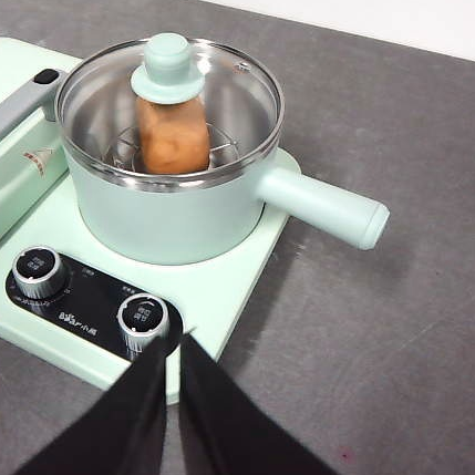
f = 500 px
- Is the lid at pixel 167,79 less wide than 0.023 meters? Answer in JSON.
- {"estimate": false}
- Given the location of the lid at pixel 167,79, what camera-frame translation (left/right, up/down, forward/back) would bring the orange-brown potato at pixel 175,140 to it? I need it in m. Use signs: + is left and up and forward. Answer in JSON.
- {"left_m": 0.005, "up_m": 0.034, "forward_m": -0.024}
